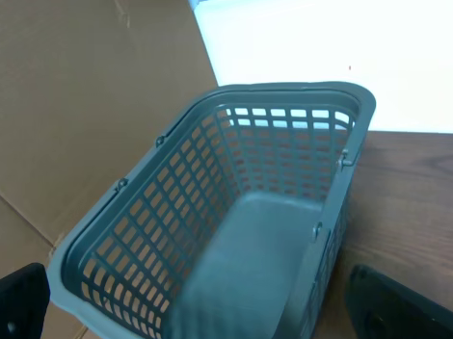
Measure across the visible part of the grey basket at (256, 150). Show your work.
True size: about 38.1 cm
Edge pixels: (210, 92), (212, 305)
Size in the image = sqrt((212 - 210)^2 + (305 - 92)^2) = 213 px
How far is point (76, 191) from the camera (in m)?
0.56
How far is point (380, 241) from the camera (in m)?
0.55
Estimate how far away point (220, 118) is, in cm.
59.4
